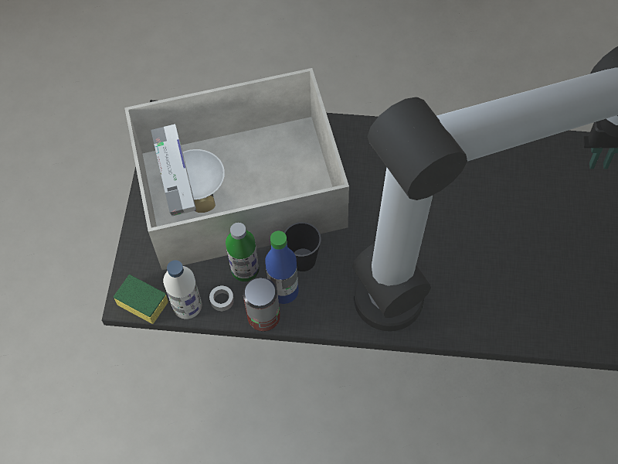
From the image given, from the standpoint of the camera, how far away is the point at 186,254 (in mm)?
1970

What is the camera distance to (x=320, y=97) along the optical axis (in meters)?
1.992

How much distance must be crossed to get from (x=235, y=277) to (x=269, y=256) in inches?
6.89

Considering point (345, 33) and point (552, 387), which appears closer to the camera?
point (552, 387)

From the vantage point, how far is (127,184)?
2901mm

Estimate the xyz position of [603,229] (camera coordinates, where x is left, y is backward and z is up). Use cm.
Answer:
(-62.0, -202.5, 0.6)

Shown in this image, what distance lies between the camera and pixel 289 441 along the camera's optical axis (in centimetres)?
252.0

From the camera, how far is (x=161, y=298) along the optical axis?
1.927 metres

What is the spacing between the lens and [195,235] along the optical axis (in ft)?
6.268

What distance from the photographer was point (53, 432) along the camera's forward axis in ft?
8.350

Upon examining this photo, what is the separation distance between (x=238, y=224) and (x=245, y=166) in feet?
0.961

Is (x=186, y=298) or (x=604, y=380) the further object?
(x=604, y=380)

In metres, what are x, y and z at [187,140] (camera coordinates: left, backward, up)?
(0.270, -2.134, 0.203)

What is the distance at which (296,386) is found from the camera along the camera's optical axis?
8.500ft

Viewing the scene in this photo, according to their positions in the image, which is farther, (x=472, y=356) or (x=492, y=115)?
(x=472, y=356)

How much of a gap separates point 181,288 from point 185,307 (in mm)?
76

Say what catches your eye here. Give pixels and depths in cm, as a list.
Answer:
- sponge (140, 298): 192.8 cm
- box (173, 170): 195.9 cm

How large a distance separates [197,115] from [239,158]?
0.137 meters
